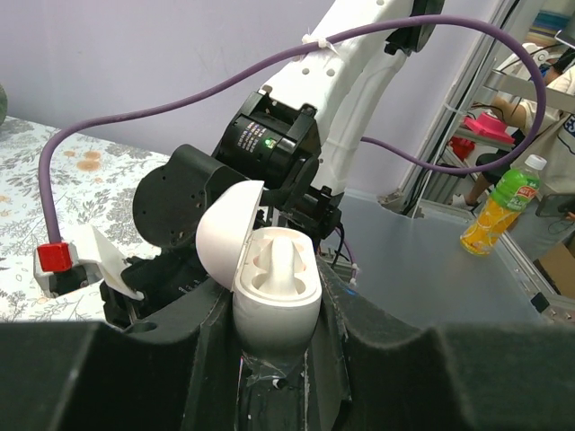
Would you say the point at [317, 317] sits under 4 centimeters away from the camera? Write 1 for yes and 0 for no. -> 0
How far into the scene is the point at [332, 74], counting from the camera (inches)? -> About 12.2 inches.
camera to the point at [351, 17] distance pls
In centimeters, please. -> About 31.5 centimeters.
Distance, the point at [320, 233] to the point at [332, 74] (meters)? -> About 0.249 meters.
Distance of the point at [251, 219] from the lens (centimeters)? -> About 10.2 centimeters.
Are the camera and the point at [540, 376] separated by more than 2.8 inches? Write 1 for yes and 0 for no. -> 0
